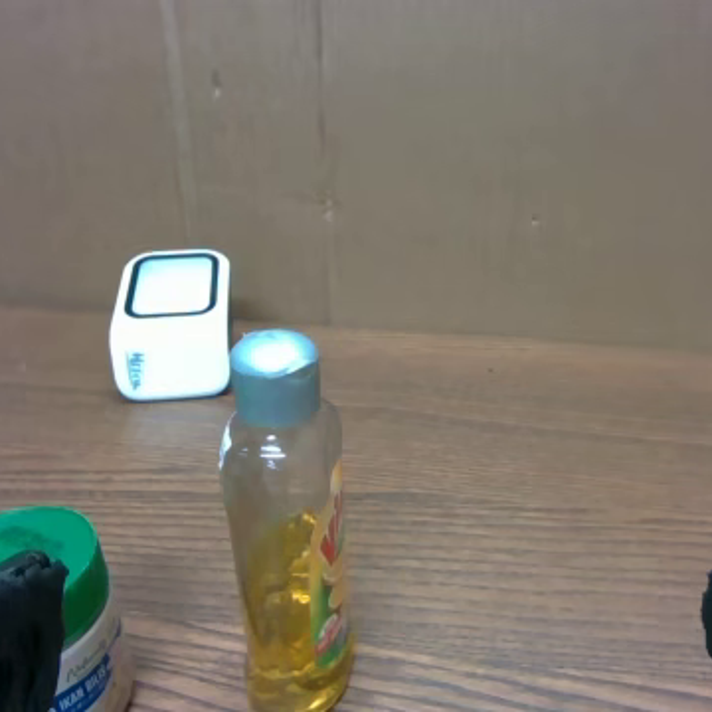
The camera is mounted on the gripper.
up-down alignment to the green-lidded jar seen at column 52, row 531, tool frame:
down by 3.9in
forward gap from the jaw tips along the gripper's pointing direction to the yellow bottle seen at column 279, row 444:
4.7in
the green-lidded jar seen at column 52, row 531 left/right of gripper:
left
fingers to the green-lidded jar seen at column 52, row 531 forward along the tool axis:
5.0in
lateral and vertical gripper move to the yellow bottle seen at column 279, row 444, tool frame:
left by 1.7in, then down by 2.0in
